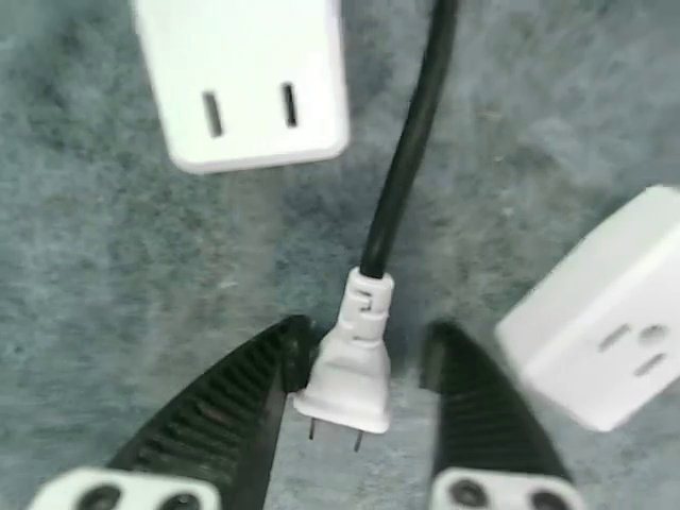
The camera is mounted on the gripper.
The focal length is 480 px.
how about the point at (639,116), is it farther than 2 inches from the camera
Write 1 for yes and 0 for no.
1
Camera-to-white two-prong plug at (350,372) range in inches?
about 4 inches
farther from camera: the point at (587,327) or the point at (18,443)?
the point at (18,443)
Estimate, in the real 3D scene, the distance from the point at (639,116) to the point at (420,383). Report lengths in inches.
about 3 inches
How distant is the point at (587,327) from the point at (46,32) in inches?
about 5 inches
